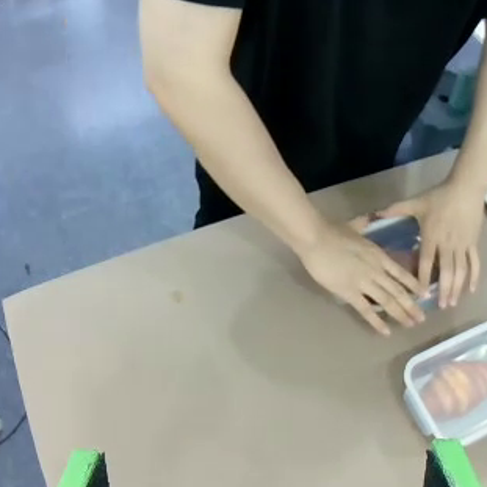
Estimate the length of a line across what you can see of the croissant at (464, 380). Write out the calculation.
Actual span ≈ 7.1 cm
Edges: (464, 362), (464, 414)
Span in pixels = 414 - 362 = 52 px
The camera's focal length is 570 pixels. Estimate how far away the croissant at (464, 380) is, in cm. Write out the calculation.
Depth = focal length * actual span / span in pixels = 570 * 7.1 / 52 = 77.8 cm
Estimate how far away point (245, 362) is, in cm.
77.4
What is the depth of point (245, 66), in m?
0.687
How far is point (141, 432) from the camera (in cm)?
72.6
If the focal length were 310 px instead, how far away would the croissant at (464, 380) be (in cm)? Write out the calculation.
Depth = focal length * actual span / span in pixels = 310 * 7.1 / 52 = 42.3 cm
